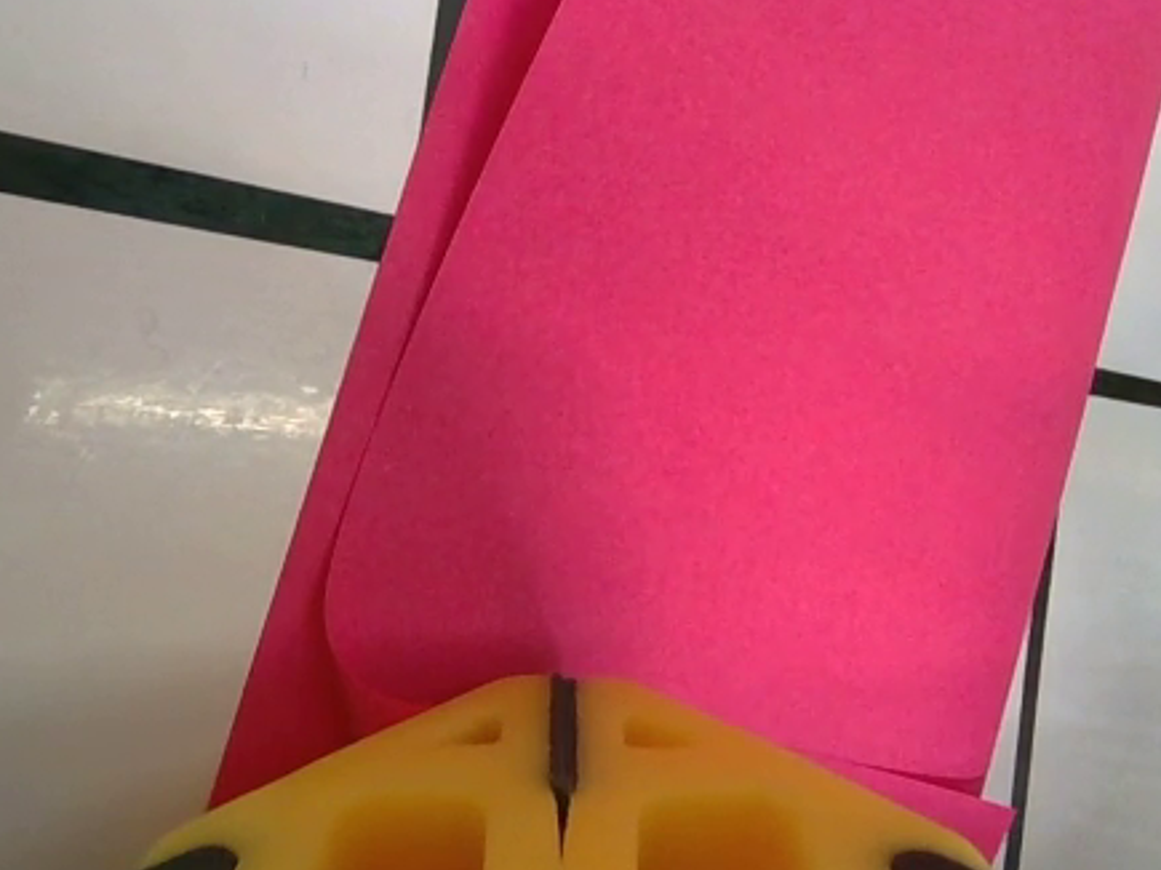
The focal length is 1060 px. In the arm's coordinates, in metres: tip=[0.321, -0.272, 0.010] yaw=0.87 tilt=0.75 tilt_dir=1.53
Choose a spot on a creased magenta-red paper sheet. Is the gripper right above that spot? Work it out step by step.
Creased magenta-red paper sheet: at (721, 369)
Where the gripper would land: (542, 721)
Offset right in the image ≈ 0.019 m
Offset up in the image ≈ 0.032 m
Image right, in the arm's axes = (cos(yaw), sin(yaw)) = (cos(0.87), sin(0.87)) = (0.645, 0.764)
Image up, in the arm's axes = (-sin(yaw), cos(yaw)) = (-0.764, 0.645)
Move = offset right × image right + offset up × image up = 0.019 × (0.645, 0.764) + 0.032 × (-0.764, 0.645) = (-0.012, 0.035) m
Target = tip + move = (0.321, -0.272) + (-0.012, 0.035) = (0.309, -0.237) m
Distance to move = √((-0.012)² + 0.035²) = 0.037 m
Lined up (within 0.02 m)? 0.037 ≥ 0.02, so no
